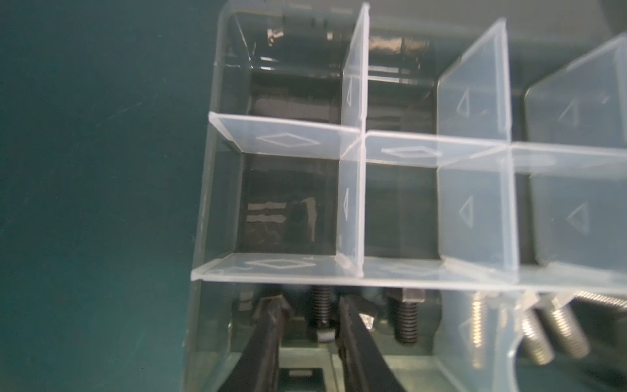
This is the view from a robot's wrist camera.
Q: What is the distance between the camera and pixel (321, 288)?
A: Approx. 13.8 centimeters
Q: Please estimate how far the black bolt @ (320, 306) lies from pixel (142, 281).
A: Approx. 11.6 centimeters
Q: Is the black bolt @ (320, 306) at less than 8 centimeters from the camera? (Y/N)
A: N
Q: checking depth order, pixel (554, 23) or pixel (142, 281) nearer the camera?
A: Pixel (142, 281)
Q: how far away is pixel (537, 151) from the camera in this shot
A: Approx. 11.1 centimeters
